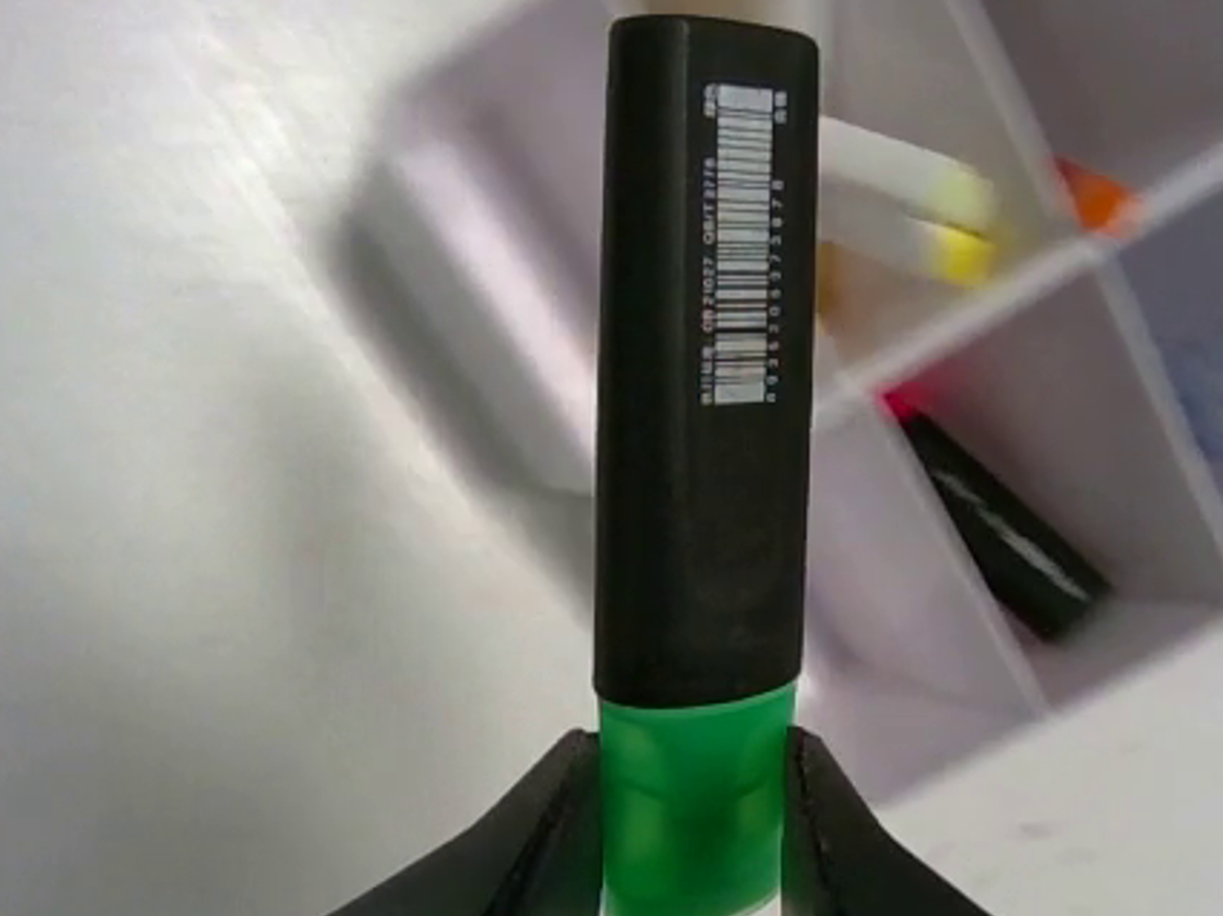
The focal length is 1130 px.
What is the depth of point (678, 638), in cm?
12.8
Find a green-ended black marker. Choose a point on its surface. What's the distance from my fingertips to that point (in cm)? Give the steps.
Where the fingertips would meet: at (694, 754), depth ~ 14.9 cm
Green-ended black marker: at (713, 101), depth ~ 11.9 cm
Forward = object depth - fingertip depth = 11.9 - 14.9 = -3.0 cm
Right of the fingertips ~ 0.3 cm
Down from the fingertips ~ -7.3 cm
Total distance = sqrt(forward**2 + right**2 + down**2) = sqrt((-3.0)**2 + 0.3**2 + (-7.3)**2) = 7.9 cm
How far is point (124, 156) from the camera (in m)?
0.253
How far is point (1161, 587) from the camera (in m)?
0.281
